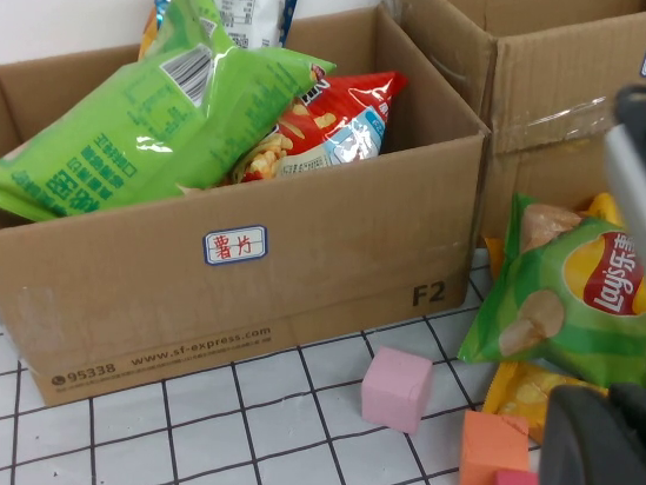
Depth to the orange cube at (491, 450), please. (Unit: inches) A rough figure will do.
The orange cube at (491, 450) sits about 16 inches away.

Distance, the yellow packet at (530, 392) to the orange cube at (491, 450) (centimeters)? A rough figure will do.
Looks like 6 centimeters.

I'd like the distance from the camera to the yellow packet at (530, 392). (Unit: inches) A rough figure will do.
The depth is 17 inches.

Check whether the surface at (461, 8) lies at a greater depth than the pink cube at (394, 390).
yep

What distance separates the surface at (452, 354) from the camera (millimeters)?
Somewhere near 495 millimeters.

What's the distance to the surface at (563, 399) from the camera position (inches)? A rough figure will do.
4 inches.

